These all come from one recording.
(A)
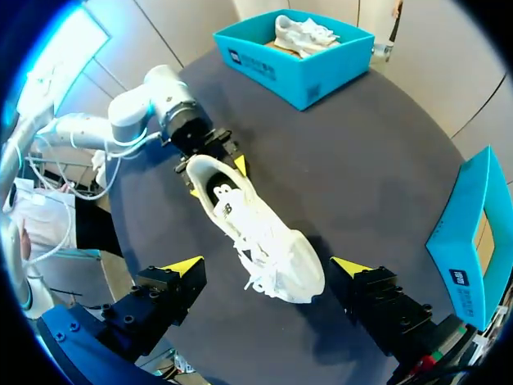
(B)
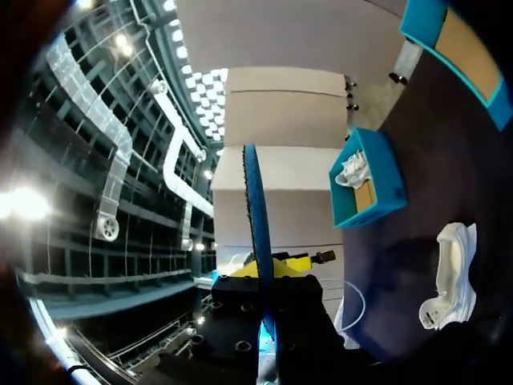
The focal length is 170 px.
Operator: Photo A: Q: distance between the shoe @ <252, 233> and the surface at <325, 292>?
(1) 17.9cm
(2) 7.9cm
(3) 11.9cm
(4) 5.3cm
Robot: (1)
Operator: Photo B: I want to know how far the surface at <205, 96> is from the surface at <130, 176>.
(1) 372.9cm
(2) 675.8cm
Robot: (1)
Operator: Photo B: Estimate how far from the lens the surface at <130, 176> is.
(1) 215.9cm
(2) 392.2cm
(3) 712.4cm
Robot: (2)
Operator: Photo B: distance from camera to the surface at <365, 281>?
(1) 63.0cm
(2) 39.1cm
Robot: (1)
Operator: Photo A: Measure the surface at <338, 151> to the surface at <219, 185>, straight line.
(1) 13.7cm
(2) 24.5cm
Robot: (2)
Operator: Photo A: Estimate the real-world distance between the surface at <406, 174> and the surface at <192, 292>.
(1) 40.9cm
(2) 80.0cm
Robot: (1)
